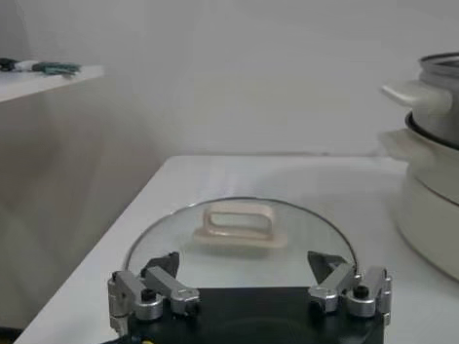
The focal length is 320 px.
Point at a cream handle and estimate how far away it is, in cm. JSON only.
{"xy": [414, 95], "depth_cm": 31.8}
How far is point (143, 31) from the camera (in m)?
0.652
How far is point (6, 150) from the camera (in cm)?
81.7
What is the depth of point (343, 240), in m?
0.423
